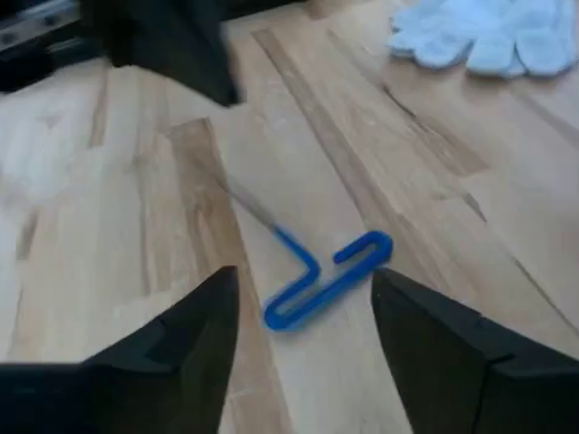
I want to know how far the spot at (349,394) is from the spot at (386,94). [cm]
about 22.7 centimeters
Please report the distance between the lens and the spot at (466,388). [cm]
about 6.5 centimeters
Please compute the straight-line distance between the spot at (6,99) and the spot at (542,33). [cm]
about 50.7 centimeters
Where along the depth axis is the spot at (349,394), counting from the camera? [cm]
about 16.3 centimeters
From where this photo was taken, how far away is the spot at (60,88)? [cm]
about 39.7 centimeters
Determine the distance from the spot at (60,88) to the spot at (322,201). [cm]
about 32.9 centimeters
